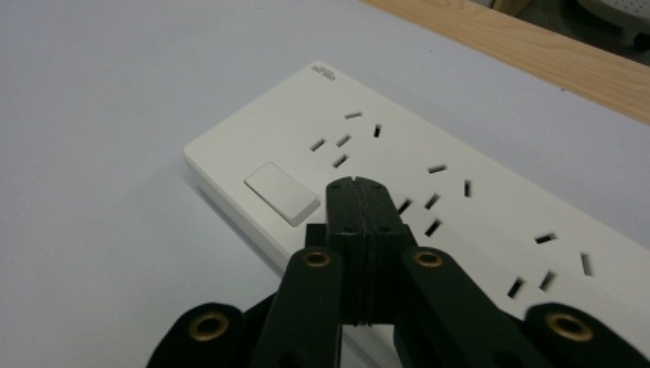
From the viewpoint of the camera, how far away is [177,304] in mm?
128

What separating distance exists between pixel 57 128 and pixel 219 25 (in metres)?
0.125

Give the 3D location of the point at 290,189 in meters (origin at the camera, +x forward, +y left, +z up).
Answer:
(0.126, 0.013, -0.002)

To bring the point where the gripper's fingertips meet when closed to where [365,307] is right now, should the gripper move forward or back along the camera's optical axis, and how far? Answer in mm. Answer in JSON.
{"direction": "back", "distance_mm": 39}

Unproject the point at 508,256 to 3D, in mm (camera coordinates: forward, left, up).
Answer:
(110, -61, -24)

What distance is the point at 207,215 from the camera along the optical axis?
151 millimetres

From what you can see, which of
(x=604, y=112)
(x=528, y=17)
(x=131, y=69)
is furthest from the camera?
(x=528, y=17)

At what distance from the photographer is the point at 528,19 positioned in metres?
1.371

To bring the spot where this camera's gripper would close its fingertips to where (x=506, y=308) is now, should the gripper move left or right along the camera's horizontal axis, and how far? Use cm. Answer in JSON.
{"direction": "right", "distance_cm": 4.5}

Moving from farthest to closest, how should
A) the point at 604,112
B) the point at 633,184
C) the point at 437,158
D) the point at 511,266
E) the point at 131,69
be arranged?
the point at 131,69, the point at 604,112, the point at 633,184, the point at 437,158, the point at 511,266

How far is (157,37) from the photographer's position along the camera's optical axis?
0.769 feet

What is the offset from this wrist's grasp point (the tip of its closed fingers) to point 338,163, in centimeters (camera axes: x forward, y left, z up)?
(2.3, 0.3, 1.5)

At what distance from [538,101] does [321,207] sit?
0.150m

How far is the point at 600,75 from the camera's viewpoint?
23.3 cm

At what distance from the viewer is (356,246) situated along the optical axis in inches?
2.85

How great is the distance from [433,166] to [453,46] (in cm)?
12.7

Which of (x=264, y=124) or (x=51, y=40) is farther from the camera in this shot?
(x=51, y=40)

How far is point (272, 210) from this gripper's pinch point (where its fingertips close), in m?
0.030

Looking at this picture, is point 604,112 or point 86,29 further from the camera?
point 86,29

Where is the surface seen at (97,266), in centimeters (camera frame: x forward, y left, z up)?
(13.8, 9.5, -3.4)

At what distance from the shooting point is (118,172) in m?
0.166

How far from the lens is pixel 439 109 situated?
186mm

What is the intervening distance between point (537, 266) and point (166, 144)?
0.174 meters

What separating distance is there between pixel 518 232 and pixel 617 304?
0.107 feet

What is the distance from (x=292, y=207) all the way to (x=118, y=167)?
0.105 meters

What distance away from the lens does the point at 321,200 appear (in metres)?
0.124

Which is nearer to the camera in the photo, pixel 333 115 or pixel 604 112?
pixel 333 115
